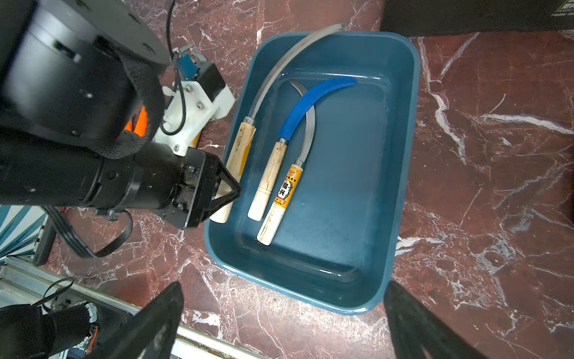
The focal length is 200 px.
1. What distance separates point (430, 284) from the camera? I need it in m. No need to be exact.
0.27
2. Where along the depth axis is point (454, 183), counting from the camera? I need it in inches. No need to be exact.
11
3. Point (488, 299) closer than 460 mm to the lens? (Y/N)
Y
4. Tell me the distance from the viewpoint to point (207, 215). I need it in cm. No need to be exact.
21
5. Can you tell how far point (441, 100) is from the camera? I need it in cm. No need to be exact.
32
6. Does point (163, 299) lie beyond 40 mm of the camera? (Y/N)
Y
